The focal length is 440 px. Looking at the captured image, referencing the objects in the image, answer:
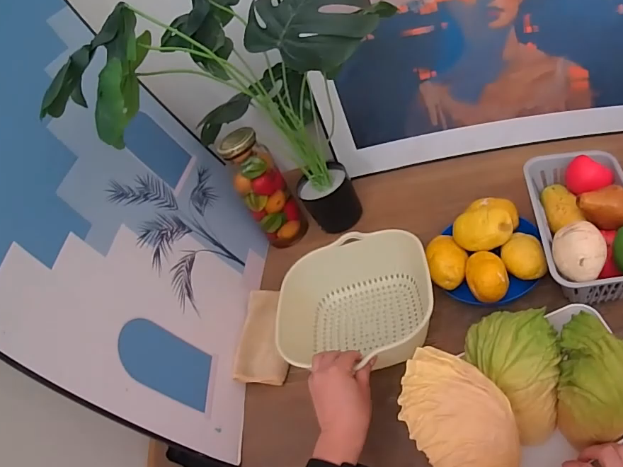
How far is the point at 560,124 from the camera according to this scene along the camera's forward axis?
741mm

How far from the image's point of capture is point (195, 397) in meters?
0.586

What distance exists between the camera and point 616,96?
67.2cm

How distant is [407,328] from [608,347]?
264mm

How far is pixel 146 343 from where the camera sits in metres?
0.565

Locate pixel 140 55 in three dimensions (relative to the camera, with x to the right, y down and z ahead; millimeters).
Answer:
(-247, -239, 525)

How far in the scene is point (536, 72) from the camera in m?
0.697

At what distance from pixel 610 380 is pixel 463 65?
0.615 meters

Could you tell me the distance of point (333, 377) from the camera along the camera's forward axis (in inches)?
17.82

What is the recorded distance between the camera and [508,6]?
2.075 feet

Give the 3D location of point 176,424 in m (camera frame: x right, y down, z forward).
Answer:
(-0.201, 0.243, 0.536)

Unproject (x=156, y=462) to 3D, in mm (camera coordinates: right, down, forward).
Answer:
(-297, 366, 646)

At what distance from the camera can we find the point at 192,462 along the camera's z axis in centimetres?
59.4

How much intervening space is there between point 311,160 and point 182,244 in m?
0.266

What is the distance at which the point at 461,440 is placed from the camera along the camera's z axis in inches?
12.67

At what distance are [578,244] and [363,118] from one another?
49.3 centimetres

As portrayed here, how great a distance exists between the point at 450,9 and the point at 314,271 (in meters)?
0.499

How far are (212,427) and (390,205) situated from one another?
0.520m
